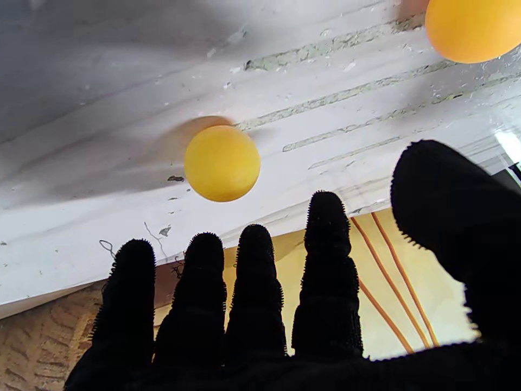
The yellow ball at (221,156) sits 14.4 cm from the camera.
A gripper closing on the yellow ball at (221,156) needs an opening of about 3.9 cm.
